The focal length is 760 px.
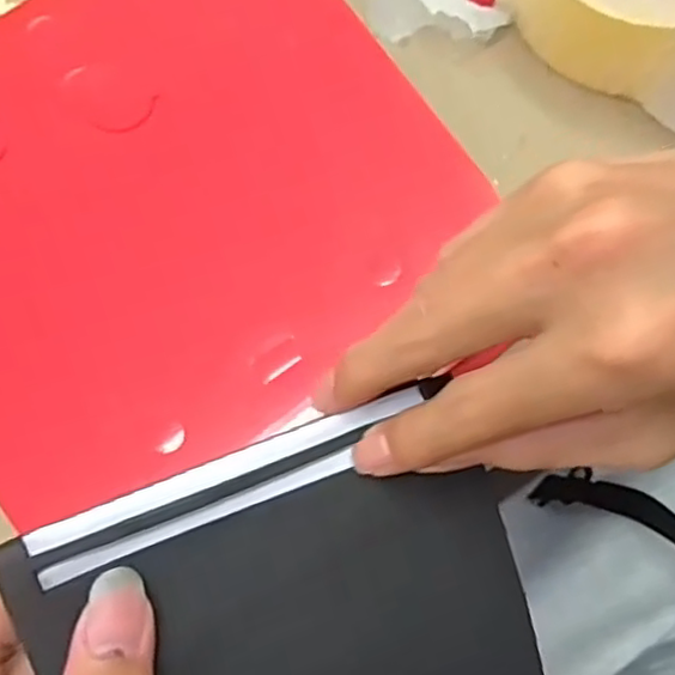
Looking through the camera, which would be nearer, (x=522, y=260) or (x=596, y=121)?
(x=522, y=260)

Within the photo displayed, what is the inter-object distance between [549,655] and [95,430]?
0.299 meters

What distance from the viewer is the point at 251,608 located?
0.213 meters

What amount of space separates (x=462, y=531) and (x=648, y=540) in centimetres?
30.4

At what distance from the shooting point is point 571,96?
0.334 metres

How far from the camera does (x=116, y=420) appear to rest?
1.064ft

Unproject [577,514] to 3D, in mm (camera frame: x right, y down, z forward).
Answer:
(160, 117, 490)

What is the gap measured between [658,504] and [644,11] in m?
0.298

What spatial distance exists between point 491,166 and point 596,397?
0.662ft

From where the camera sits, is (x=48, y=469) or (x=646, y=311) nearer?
(x=646, y=311)

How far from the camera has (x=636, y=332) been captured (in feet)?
0.474

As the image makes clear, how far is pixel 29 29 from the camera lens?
0.345m

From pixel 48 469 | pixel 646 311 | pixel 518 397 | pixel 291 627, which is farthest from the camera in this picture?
pixel 48 469

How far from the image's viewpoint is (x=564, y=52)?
1.070 feet

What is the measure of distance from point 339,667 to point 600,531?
315 mm

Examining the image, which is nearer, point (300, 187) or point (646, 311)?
point (646, 311)

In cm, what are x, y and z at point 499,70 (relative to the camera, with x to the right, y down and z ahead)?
(7.5, -12.4, 34.2)

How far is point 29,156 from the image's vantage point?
0.338 meters

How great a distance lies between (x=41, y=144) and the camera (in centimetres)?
33.9

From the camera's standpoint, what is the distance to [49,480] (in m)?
0.319

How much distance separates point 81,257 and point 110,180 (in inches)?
1.38

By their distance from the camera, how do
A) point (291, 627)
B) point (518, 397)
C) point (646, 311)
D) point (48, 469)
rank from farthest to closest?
point (48, 469)
point (291, 627)
point (518, 397)
point (646, 311)

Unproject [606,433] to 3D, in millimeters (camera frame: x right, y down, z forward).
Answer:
(68, 24, 184)
